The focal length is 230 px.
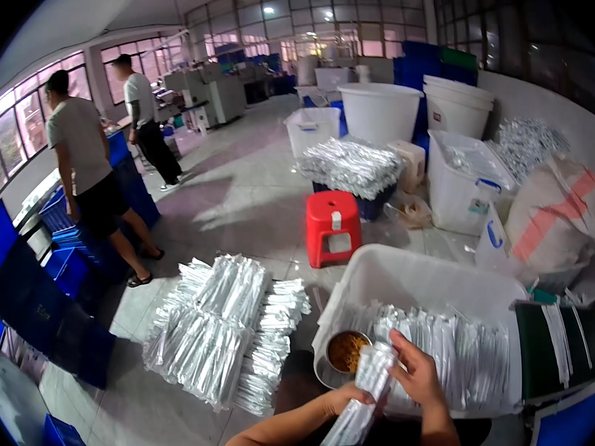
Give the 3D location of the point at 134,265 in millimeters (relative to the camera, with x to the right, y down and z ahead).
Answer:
(-1135, 272, 1277)

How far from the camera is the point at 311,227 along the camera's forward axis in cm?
113.4

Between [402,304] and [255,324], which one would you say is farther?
[402,304]

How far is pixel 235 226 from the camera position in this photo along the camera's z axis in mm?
1565

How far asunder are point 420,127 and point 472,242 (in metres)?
1.444

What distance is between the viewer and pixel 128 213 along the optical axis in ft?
4.036

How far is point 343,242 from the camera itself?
4.512ft

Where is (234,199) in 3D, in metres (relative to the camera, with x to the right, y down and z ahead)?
(-0.525, -0.203, 1.854)

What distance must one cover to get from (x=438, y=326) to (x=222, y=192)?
1.913 metres

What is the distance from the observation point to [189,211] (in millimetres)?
1810

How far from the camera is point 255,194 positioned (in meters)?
1.886

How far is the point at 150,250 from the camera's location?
1428mm

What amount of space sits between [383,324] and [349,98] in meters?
1.809

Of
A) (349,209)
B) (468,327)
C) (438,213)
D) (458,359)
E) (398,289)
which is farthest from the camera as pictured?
(438,213)

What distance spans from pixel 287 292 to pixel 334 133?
1.696 m

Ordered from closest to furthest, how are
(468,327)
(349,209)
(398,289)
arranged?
(468,327) → (398,289) → (349,209)

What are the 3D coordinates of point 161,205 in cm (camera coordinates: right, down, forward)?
(-134.1, -18.9, 197.8)

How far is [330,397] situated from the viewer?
1.029ft

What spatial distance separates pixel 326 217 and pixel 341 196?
0.187 meters

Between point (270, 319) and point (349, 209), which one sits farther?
point (349, 209)

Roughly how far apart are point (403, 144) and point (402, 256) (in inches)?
50.56

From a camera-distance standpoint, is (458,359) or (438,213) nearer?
(458,359)

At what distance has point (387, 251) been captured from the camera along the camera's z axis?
29.07 inches
